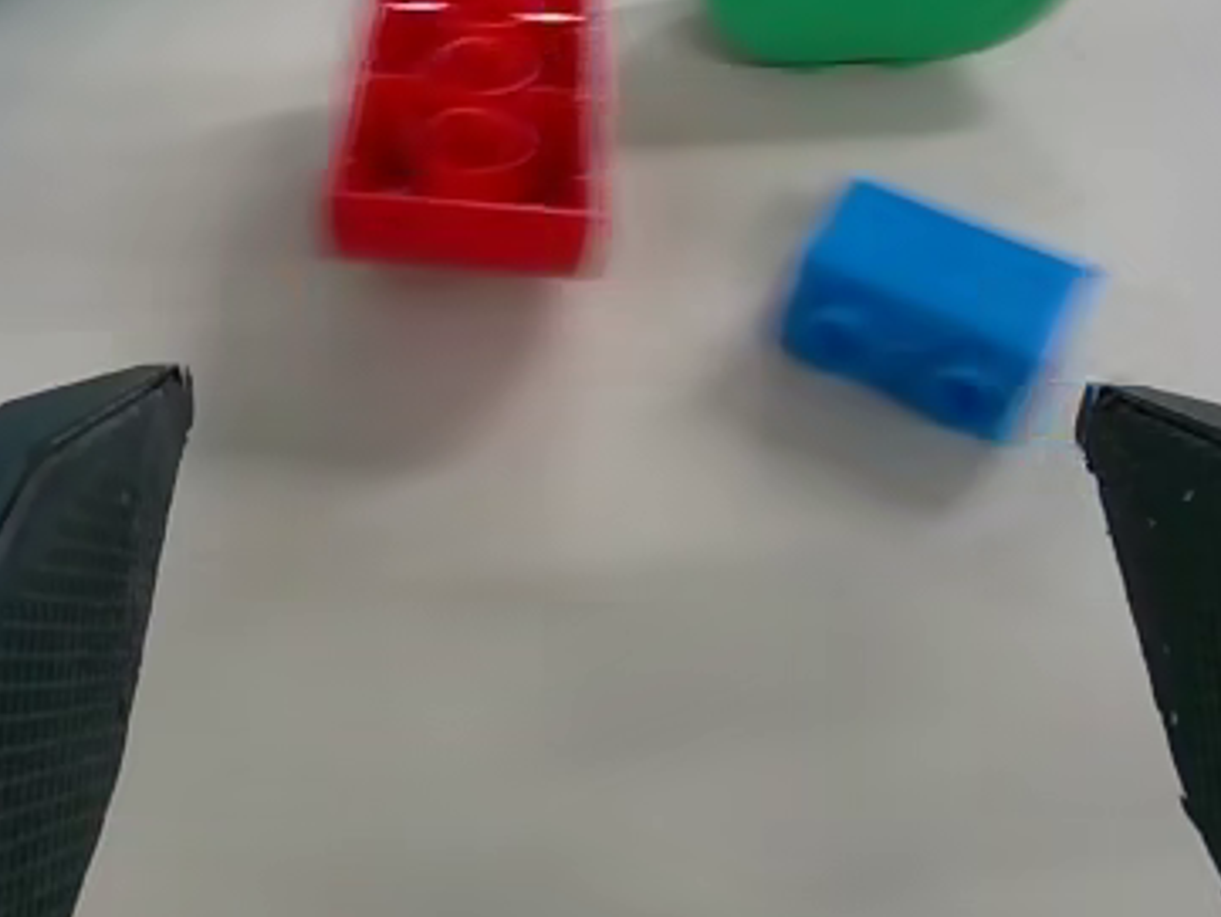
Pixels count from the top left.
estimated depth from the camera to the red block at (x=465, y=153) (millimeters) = 162
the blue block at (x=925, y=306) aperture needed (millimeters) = 30
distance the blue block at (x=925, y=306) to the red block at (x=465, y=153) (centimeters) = 6
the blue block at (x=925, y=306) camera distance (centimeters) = 15
